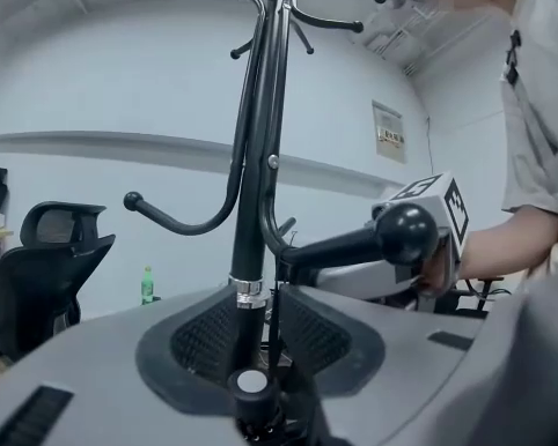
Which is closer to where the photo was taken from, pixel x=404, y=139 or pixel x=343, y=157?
Pixel x=343, y=157 is nearer.
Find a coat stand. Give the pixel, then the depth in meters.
x=254, y=198, 0.15 m
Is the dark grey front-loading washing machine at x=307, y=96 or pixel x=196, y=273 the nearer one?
I don't see a dark grey front-loading washing machine.
